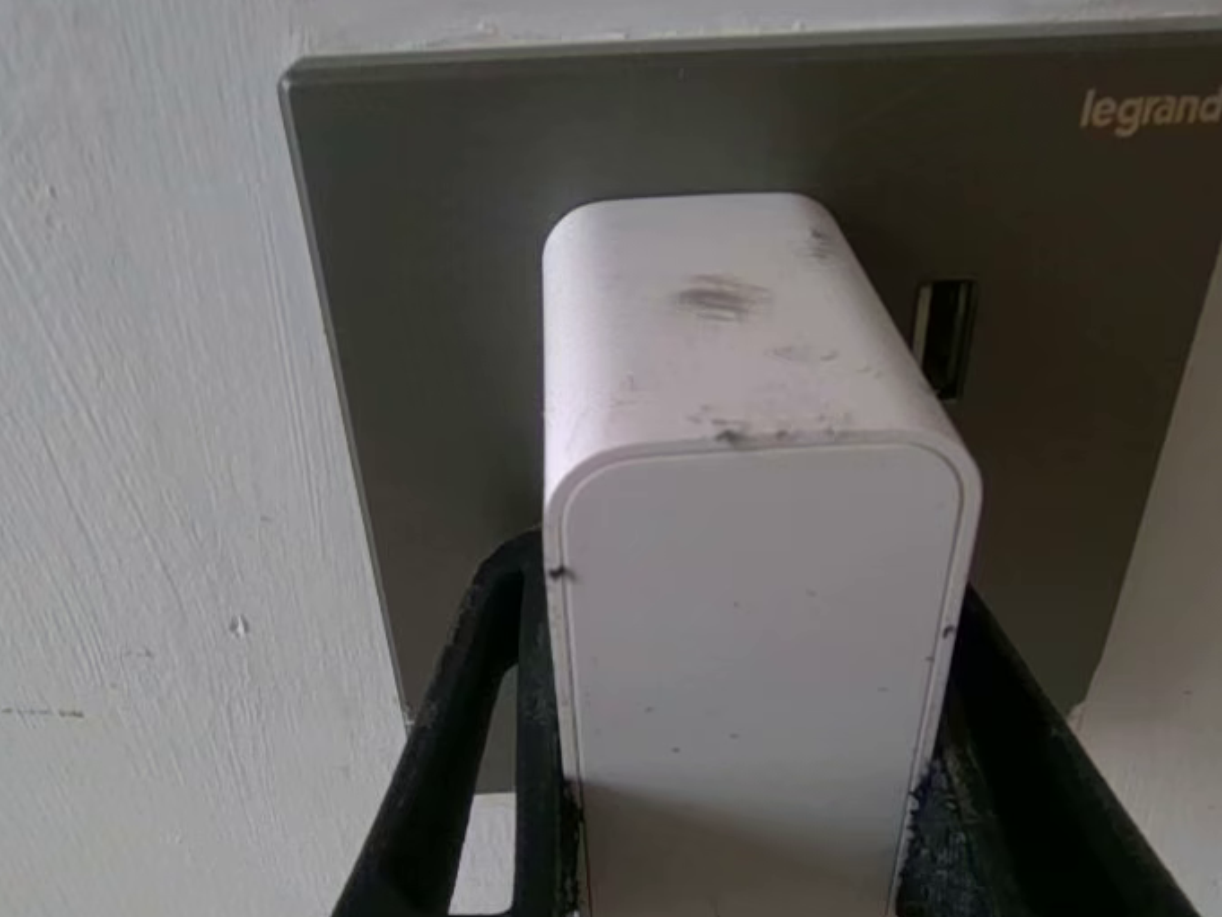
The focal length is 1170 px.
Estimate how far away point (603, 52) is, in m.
0.104
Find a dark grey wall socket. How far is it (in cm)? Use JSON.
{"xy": [1014, 157], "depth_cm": 11.0}
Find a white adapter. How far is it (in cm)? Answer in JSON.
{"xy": [758, 524], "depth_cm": 8.2}
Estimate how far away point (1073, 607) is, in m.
0.145
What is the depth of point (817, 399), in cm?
8.2
